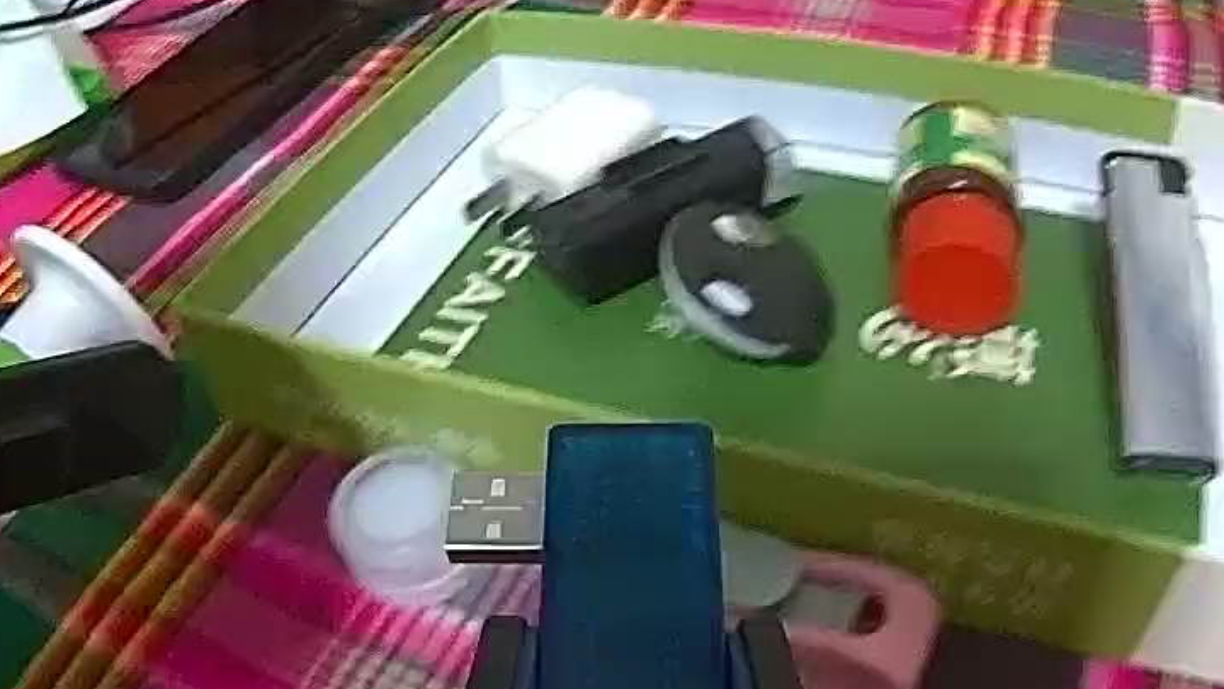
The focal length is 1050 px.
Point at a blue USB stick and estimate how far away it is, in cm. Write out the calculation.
Pixel: (631, 676)
Opposite edges: (538, 632), (725, 632)
Apparent size = 725 − 538 = 187 px
Actual size ≈ 2.1 cm
Distance from the camera = focal length × actual size / apparent size = 1050 × 2.1 / 187 = 11.8 cm
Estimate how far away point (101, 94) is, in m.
0.360
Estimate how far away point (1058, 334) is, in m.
0.224
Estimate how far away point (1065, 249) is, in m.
0.244
